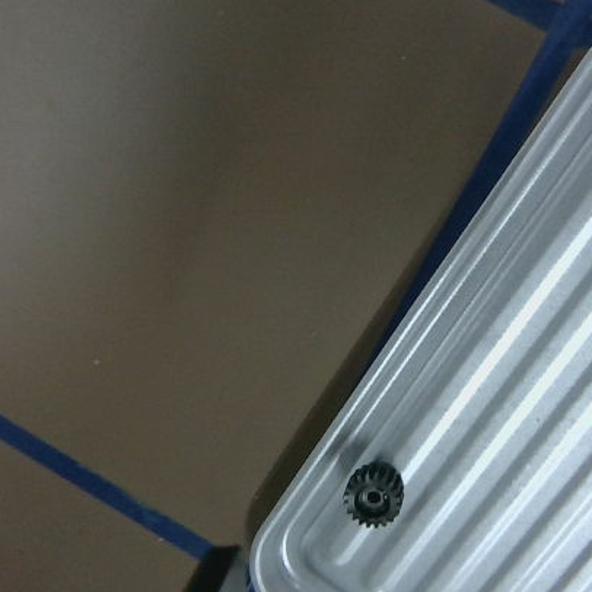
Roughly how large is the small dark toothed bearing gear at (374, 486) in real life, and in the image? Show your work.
Real span ≈ 2.3 cm
Endpoints: (374, 462), (374, 527)
Span in pixels = 527 - 462 = 65 px
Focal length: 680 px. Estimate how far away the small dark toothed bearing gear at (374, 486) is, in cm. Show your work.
Distance = focal length × real span / span in pixels = 680 × 2.3 / 65 = 24.1 cm
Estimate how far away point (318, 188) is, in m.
0.245
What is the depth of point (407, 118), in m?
0.236
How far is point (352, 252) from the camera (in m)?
0.247
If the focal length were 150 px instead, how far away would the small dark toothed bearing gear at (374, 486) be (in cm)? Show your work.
Distance = focal length × real span / span in pixels = 150 × 2.3 / 65 = 5.3 cm
